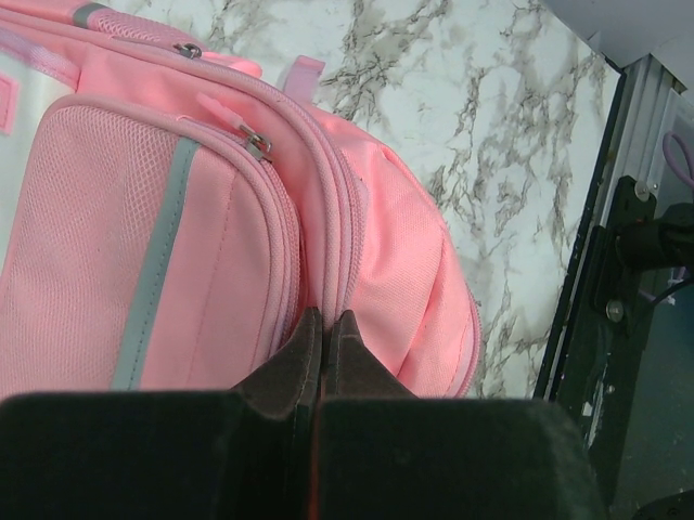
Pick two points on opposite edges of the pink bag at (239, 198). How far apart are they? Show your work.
Physical size ≈ 16.0 cm
Opposite edges: (16, 198), (428, 198)
Size in the image = 428 - 16 = 412 px
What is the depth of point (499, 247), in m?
0.48
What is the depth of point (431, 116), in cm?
46.4
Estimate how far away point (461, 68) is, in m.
0.49
